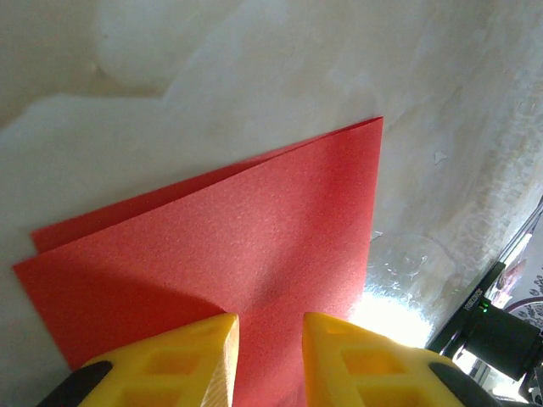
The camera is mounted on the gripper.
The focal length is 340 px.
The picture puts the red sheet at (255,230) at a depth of 84 mm.
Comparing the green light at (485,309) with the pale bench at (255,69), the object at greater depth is the green light.
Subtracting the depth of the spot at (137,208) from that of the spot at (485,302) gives 320 mm.
